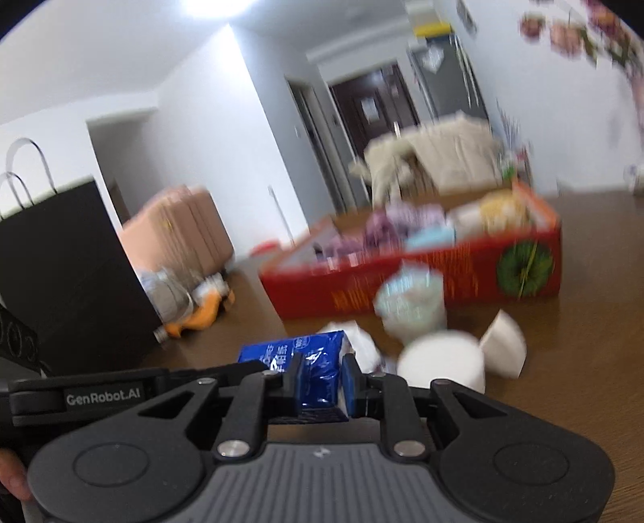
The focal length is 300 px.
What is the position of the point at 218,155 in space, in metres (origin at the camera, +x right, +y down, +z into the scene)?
(-1.101, -1.420, 2.780)

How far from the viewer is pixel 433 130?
912 millimetres

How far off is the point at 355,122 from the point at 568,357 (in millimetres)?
4768

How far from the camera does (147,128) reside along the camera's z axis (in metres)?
2.88

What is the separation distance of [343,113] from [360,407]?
488.3 centimetres

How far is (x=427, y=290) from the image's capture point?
0.22 meters

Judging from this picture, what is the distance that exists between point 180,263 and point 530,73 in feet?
5.14

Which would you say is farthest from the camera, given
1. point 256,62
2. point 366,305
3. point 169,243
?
point 256,62

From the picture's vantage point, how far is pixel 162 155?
3.02 meters

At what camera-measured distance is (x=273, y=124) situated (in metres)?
2.53

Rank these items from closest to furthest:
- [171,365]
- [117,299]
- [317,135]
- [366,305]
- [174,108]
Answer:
1. [366,305]
2. [171,365]
3. [117,299]
4. [174,108]
5. [317,135]

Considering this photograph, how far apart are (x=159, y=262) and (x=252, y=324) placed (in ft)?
1.34

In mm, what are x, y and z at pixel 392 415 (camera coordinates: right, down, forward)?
(18, 33, 72)

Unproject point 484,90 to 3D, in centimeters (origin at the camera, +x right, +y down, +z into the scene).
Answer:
(138.4, -172.7, 188.1)

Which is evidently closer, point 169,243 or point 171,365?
point 171,365

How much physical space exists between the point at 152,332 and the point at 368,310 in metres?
0.39

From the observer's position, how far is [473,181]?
880 mm

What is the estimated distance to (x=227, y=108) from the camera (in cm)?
247.8

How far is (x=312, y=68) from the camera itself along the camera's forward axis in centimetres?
359.0

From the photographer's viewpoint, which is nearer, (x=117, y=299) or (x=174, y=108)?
(x=117, y=299)

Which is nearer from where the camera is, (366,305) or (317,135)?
(366,305)

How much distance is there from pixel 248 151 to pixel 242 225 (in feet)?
2.68

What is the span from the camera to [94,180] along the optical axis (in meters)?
0.38
